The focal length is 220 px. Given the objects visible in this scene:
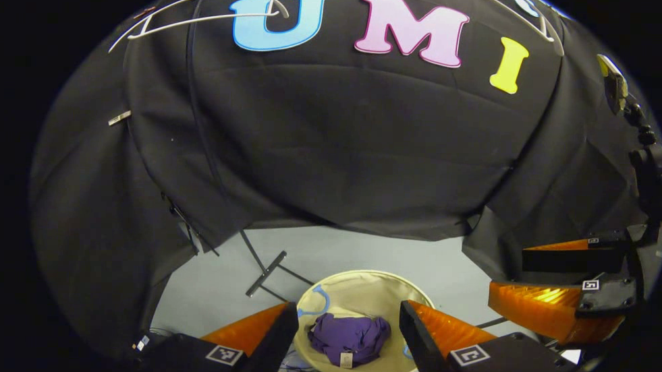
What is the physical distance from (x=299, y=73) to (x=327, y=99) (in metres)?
0.13

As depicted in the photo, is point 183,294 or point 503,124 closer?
point 503,124

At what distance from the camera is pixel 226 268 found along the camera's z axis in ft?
3.21

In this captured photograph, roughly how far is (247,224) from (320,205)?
402 millimetres

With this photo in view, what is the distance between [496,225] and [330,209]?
2.649 feet

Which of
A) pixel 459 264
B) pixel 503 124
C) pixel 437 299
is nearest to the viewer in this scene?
pixel 503 124

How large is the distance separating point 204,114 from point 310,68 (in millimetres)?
419

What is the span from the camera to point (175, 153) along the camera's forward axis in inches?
29.80

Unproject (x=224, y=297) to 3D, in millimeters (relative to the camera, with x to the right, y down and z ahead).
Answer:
(-560, 620, 861)

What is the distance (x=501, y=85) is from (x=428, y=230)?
0.82m

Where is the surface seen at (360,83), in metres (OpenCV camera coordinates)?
(0.081, -0.363, 0.594)

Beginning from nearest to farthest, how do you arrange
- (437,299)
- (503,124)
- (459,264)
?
(503,124)
(437,299)
(459,264)

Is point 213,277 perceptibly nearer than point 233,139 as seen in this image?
No

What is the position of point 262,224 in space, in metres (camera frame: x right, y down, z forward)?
(-0.343, 0.211, 1.012)

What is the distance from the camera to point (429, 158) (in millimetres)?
729

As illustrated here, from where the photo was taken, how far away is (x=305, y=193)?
0.87 meters

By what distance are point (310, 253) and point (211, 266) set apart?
0.58 metres

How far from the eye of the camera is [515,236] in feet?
2.22

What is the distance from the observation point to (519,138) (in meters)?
0.62

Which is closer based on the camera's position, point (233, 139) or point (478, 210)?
point (233, 139)

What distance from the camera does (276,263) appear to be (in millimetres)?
954

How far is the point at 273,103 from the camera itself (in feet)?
2.10

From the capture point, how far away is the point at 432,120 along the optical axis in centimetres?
64.2
